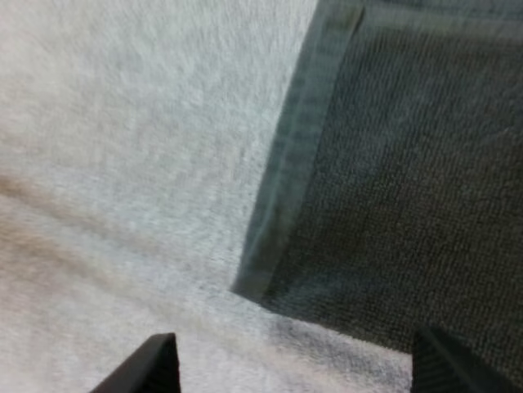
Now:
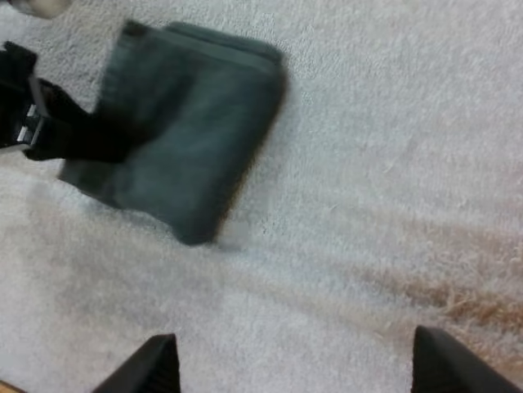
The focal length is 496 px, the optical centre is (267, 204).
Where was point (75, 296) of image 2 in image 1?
[39, 349]
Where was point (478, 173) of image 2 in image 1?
out of view
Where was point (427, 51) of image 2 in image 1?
out of view
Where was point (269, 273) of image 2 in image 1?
[295, 351]
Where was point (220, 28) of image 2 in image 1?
out of view
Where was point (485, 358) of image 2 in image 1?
out of view
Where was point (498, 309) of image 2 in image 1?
out of view
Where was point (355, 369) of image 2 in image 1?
out of view
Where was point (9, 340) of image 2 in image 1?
out of view
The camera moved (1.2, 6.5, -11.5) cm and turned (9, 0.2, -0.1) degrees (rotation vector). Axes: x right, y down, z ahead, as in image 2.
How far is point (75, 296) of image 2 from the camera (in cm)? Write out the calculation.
Same point in image 1: (39, 349)
Lens distortion: small
Without the rotation = (39, 349) rotated by (-9, -0.2, 0.1) degrees = (22, 438)
Shift in y = 438 − 296 = 142 px
Pixels from centre = 438 − 204 = 234 px
Depth = (focal length × move down − pixels from centre × move ahead) / shift = (496 × 6.5 − 234 × (-11.5)) / 142 = (3224 − (-2691)) / 142 = 5915 / 142 = 41.7 cm
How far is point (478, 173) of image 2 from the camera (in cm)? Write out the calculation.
Same point in image 1: out of view, so can't triangulate
Estimated depth ≈ 31.4 cm
